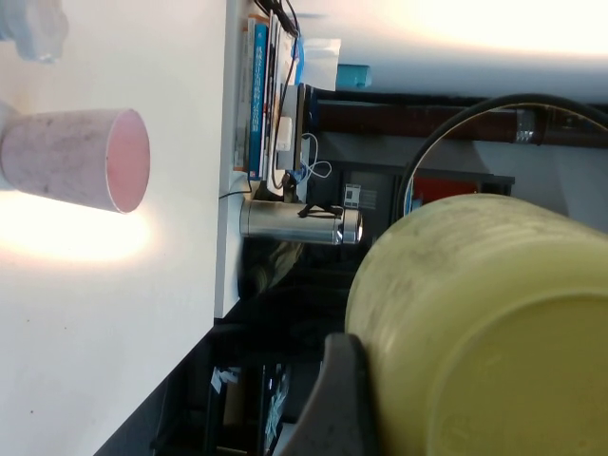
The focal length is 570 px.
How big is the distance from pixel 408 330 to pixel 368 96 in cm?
244.7

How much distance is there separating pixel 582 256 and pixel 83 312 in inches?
22.47

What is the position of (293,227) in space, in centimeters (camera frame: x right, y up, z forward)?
(-1.6, 1.8, 125.7)

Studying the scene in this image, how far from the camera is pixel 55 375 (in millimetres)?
545

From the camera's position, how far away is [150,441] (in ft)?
7.82

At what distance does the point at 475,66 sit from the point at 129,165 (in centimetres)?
151.3

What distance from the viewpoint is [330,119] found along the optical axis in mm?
2470

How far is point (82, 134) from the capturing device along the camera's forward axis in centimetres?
40.5

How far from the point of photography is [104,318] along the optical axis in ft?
2.11

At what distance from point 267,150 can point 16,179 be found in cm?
74.6

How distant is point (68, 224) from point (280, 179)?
772 mm

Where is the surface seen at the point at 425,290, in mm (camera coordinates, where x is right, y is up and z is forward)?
(21, -9, 99)

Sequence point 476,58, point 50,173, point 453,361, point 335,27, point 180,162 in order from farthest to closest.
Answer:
1. point 476,58
2. point 335,27
3. point 180,162
4. point 50,173
5. point 453,361

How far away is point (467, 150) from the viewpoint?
2.46 m

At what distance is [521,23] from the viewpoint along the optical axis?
121.9cm

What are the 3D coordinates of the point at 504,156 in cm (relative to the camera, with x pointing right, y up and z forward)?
(86.8, 33.8, 244.8)

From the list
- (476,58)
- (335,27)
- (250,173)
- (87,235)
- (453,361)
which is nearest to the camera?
(453,361)

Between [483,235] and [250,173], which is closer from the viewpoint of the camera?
[483,235]

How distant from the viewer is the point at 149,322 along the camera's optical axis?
30.56 inches

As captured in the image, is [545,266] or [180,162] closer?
[545,266]

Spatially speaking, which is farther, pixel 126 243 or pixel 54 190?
pixel 126 243

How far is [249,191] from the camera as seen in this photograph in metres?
1.28
